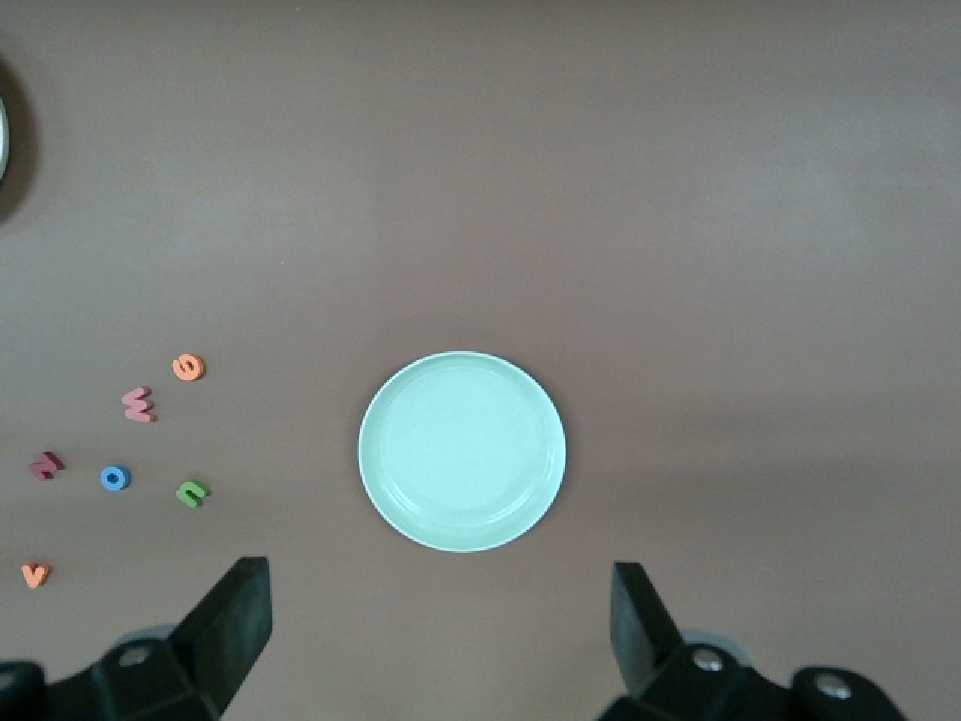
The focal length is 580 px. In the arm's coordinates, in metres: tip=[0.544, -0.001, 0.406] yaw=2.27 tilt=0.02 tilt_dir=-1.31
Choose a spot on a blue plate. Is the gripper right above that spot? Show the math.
Blue plate: pixel (461, 451)
Going straight down, the gripper lands at: (477, 379)
Error right in the image ≈ -0.017 m
Error up in the image ≈ -0.072 m
Image right, in the arm's axes = (cos(yaw), sin(yaw)) = (cos(2.27), sin(2.27)) = (-0.644, 0.765)
Image up, in the arm's axes = (-sin(yaw), cos(yaw)) = (-0.765, -0.644)
Move = error right × image right + error up × image up = -0.017 × (-0.644, 0.765) + (-0.072) × (-0.765, -0.644) = (0.066, 0.033) m
Target = tip + move = (0.544, -0.001) + (0.066, 0.033) = (0.610, 0.032) m
Length of the move = √(0.066² + 0.033²) = 0.074 m
Lined up (within 0.02 m)? 0.074 ≥ 0.02, so no
